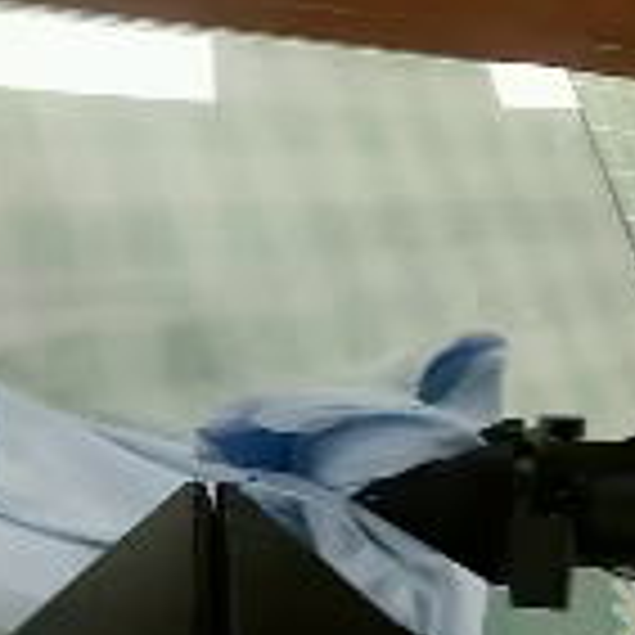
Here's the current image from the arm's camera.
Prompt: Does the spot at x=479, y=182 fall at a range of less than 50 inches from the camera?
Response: Yep

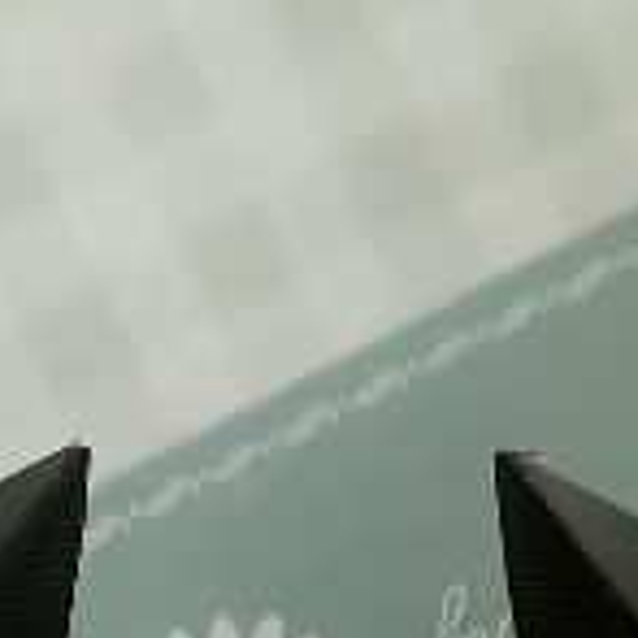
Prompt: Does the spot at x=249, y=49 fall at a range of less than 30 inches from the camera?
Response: Yep

